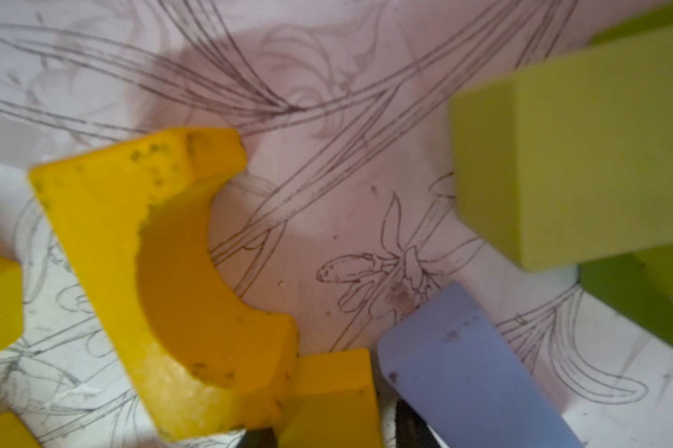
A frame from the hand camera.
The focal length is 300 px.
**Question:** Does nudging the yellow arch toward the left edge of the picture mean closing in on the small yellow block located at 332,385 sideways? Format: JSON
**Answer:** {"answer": "no"}

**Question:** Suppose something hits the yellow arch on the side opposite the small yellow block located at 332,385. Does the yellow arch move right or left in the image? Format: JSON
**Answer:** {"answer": "right"}

